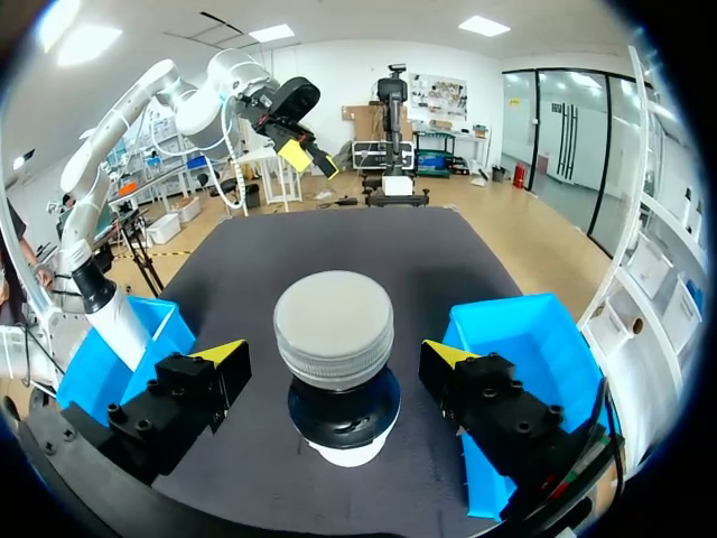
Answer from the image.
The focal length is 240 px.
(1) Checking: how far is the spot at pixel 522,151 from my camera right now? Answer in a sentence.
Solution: The range from the camera to the spot at pixel 522,151 is 3.05 meters.
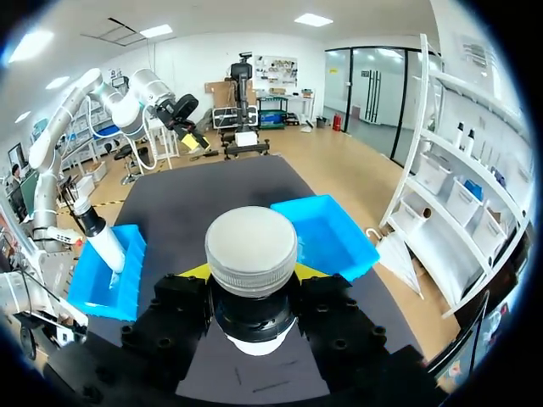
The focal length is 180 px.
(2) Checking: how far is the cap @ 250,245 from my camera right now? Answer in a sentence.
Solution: The range from the camera to the cap @ 250,245 is 0.07 meters.
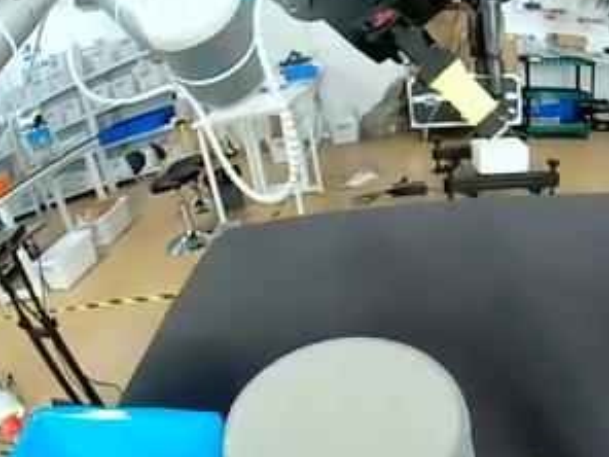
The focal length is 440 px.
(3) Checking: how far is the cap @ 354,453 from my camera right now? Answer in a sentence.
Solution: The range from the camera to the cap @ 354,453 is 0.06 meters.
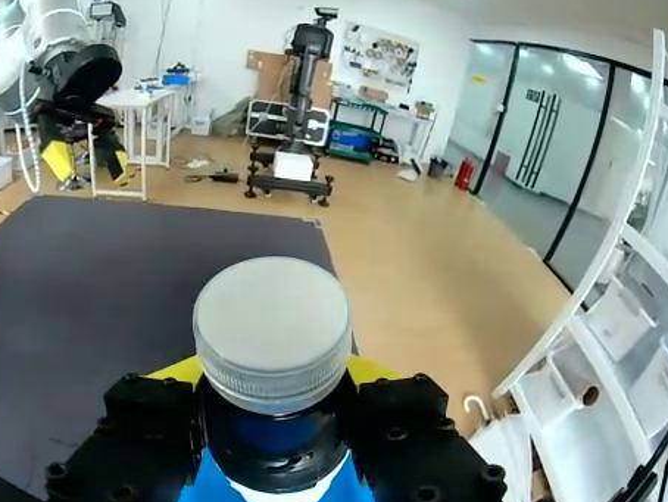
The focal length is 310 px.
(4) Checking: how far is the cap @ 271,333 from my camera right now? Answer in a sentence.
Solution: The range from the camera to the cap @ 271,333 is 0.06 meters.
